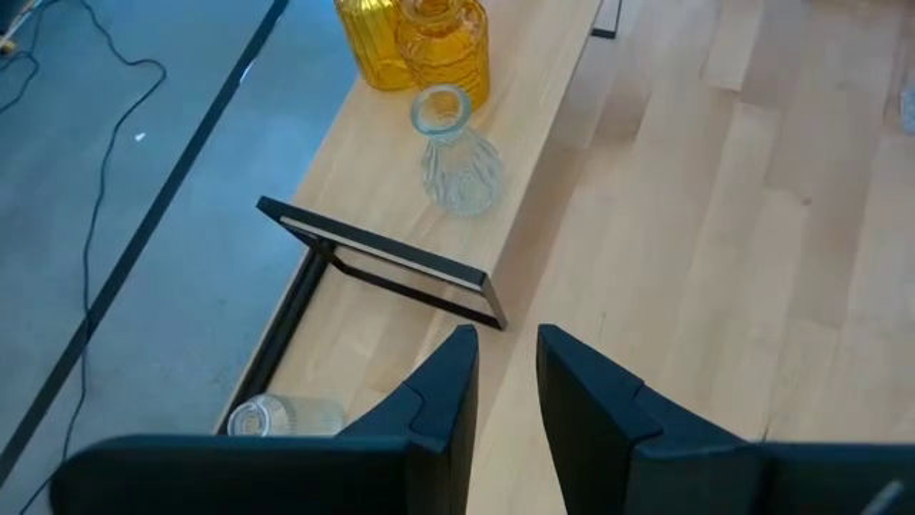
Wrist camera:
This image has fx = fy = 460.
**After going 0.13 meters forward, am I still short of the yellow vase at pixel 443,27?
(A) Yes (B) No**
(A)

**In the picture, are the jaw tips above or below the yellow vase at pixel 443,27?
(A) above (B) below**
(B)

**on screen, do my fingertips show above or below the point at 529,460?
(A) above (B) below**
(A)

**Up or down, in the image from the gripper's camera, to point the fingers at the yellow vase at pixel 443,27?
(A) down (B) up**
(B)

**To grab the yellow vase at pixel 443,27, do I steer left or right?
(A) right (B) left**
(B)

